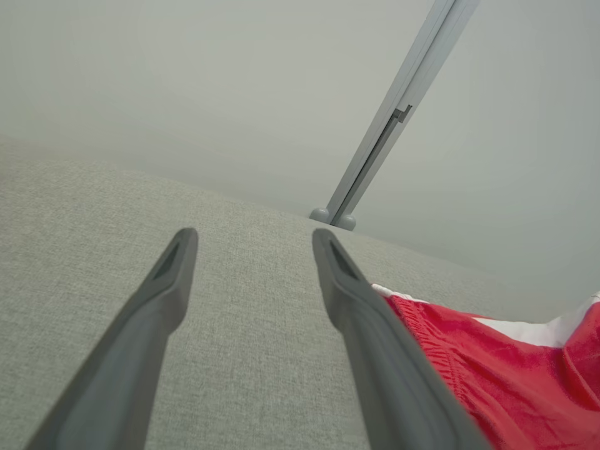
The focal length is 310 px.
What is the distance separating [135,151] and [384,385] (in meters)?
0.694

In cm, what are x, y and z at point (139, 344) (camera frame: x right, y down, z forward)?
(-3.4, 2.5, 6.2)

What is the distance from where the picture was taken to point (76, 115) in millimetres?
568

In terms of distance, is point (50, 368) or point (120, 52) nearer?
point (50, 368)

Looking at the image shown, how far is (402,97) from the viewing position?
600 millimetres

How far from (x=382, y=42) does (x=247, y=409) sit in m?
0.585

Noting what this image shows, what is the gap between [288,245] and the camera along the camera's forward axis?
324mm

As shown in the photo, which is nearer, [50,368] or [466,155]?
[50,368]

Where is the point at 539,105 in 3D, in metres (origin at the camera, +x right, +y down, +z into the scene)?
(0.460, -0.232, 0.619)

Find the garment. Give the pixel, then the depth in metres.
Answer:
(522, 375), 0.285 metres

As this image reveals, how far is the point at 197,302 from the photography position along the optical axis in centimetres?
22.1

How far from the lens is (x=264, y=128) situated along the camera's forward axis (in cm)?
60.9

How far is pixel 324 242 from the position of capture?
97 mm

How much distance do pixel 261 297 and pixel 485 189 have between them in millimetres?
659

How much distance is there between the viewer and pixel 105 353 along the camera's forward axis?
57 mm

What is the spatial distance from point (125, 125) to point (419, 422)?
0.694 meters

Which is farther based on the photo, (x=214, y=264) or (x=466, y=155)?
(x=466, y=155)

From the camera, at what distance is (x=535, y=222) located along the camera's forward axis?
0.770 m
